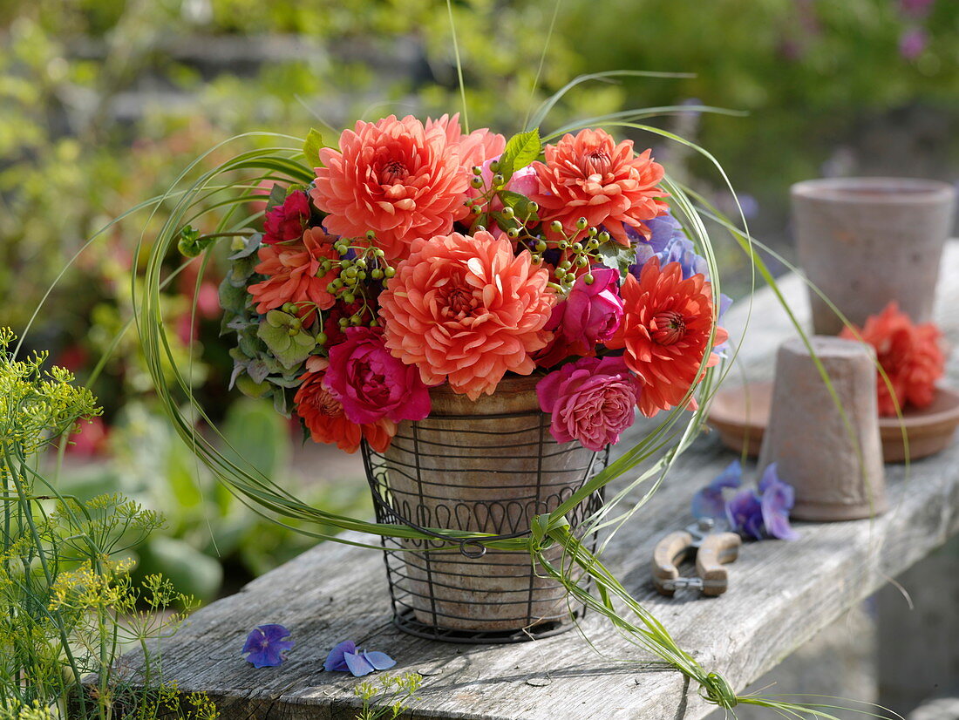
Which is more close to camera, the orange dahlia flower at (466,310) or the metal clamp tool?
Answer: the orange dahlia flower
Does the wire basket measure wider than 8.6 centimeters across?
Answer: yes
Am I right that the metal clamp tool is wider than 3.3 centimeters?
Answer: yes
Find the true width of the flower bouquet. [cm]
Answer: about 30.0 centimeters
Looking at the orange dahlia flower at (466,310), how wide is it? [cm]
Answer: about 9.4 centimeters
